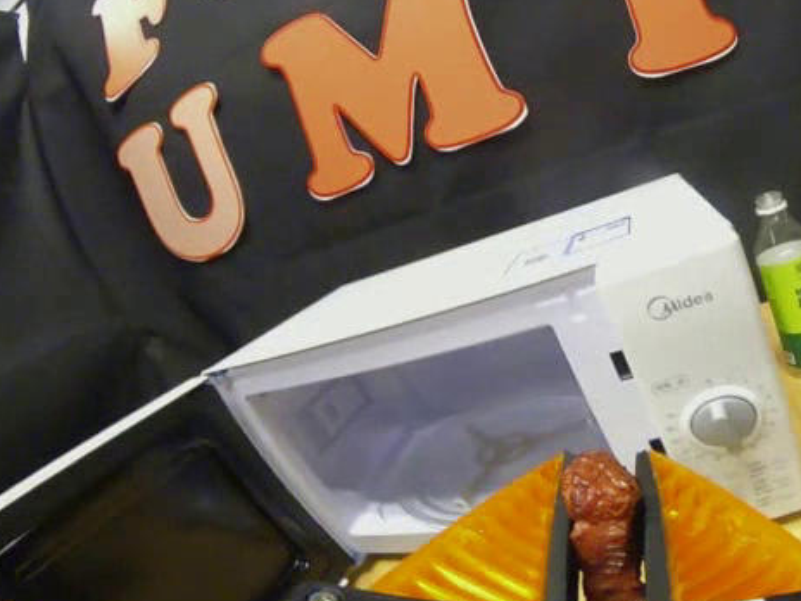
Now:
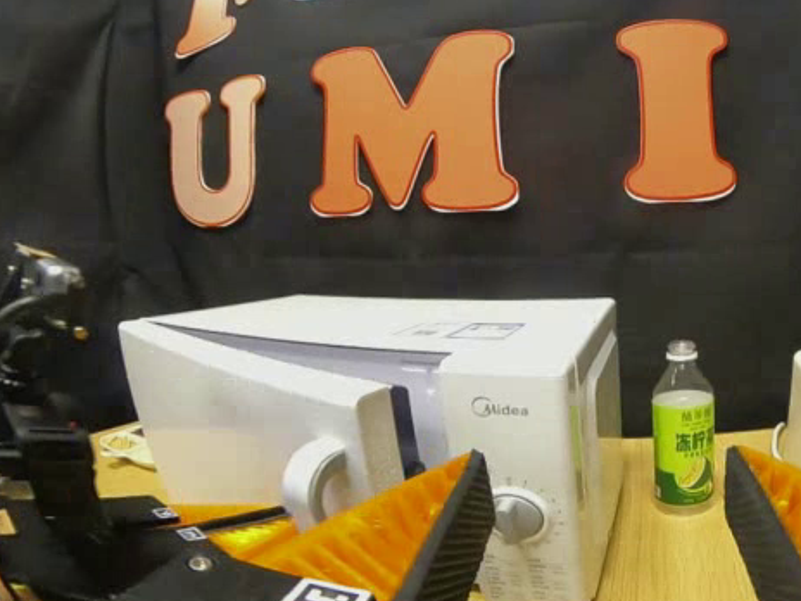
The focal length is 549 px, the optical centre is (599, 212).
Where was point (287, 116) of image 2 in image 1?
[251, 114]
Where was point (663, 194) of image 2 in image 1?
[670, 64]
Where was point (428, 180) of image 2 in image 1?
[427, 123]
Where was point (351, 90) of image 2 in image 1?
[311, 62]
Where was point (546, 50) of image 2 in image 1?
out of view
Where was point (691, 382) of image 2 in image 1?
[789, 233]
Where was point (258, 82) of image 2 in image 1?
[207, 90]
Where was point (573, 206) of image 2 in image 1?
[582, 103]
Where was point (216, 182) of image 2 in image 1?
[200, 208]
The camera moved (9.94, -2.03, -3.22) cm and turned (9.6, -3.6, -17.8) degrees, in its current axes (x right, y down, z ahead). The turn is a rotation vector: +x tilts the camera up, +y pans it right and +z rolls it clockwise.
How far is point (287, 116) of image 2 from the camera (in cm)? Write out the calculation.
Match in image 1: (251, 114)
Lens distortion: too large to triangulate
Estimated depth ~ 81.5 cm
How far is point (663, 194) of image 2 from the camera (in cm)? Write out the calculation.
Match in image 1: (670, 64)
Lens distortion: too large to triangulate
Estimated depth ~ 76.1 cm
